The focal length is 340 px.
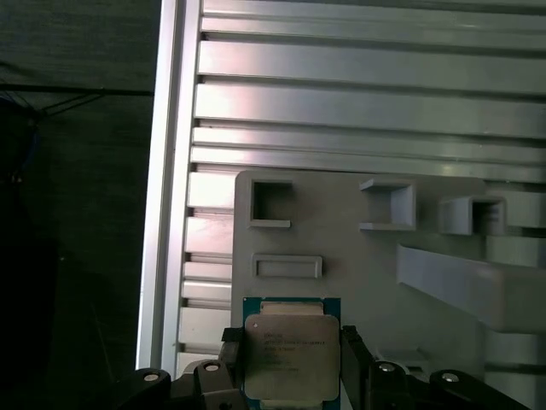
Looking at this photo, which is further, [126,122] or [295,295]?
[126,122]

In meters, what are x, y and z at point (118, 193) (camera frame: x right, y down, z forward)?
(-0.525, -0.052, 1.156)

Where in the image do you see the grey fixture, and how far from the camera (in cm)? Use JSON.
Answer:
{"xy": [341, 248], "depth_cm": 29.0}

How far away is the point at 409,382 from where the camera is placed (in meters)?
0.110

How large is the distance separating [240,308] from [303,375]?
0.145 m

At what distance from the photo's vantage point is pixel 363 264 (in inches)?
11.38

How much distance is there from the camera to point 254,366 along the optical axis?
0.151m

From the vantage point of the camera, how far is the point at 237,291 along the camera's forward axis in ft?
0.948

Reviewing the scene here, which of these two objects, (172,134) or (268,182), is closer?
(268,182)

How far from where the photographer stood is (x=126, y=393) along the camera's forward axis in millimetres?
94

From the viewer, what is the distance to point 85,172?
3.819ft

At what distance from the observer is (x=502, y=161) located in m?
0.298

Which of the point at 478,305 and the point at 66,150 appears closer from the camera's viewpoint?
the point at 478,305

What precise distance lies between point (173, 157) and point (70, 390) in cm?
120.8

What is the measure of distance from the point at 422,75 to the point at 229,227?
220 mm

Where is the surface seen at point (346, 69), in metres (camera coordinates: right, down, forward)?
(0.068, -0.124, 0.302)

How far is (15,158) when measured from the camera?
1.102 metres

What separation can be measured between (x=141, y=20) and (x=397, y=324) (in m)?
1.317
